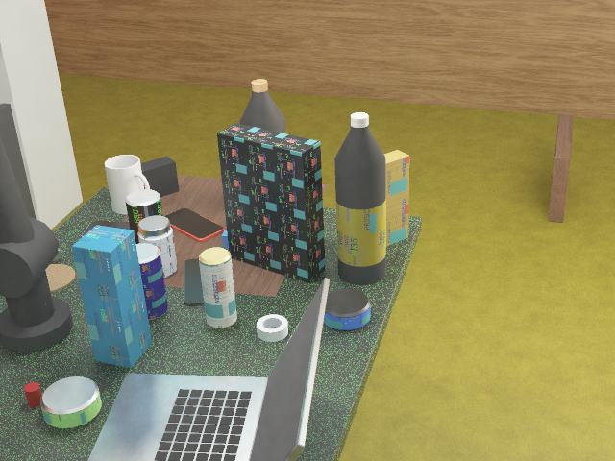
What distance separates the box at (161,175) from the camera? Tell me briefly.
Approximately 1.88 metres.

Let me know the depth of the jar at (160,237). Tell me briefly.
1.56 metres or so.

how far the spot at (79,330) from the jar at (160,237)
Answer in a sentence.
It's about 0.22 metres.

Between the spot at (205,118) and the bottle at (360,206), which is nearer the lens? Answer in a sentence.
The bottle at (360,206) sits closer.

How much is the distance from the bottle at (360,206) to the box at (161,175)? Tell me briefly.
Around 0.58 metres, point to point.

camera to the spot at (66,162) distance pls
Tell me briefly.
3.19 metres, roughly.

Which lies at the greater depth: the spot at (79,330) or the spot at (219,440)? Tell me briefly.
Looks like the spot at (79,330).

